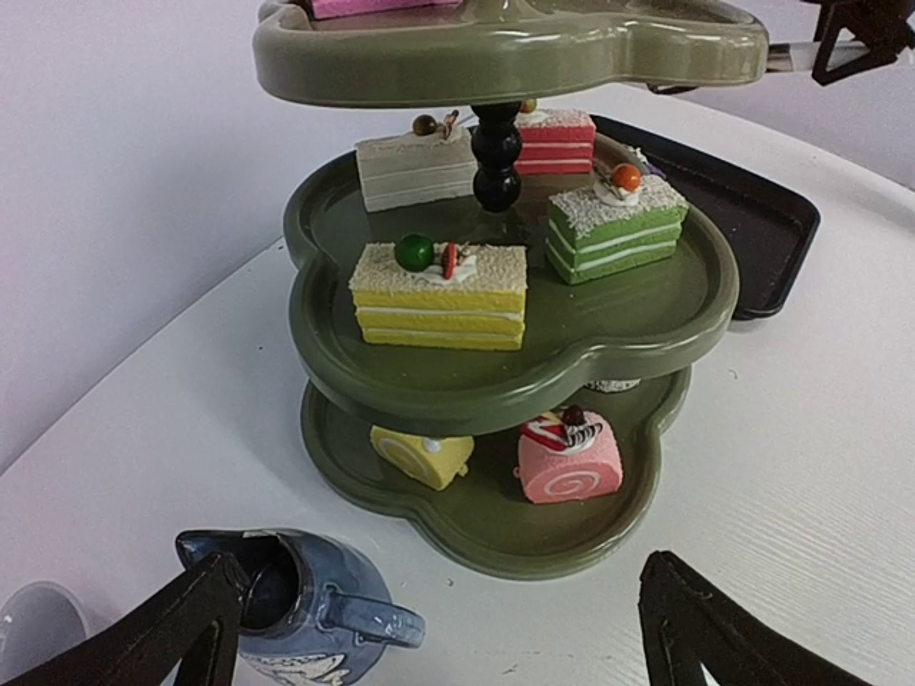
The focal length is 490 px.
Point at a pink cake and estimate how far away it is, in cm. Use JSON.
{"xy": [566, 463], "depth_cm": 24.8}
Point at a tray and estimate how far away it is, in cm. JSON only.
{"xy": [767, 222], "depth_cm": 43.6}
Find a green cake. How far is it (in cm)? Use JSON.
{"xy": [598, 239], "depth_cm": 19.9}
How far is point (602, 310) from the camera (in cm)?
20.3
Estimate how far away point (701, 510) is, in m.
0.26
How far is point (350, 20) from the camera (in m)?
0.17
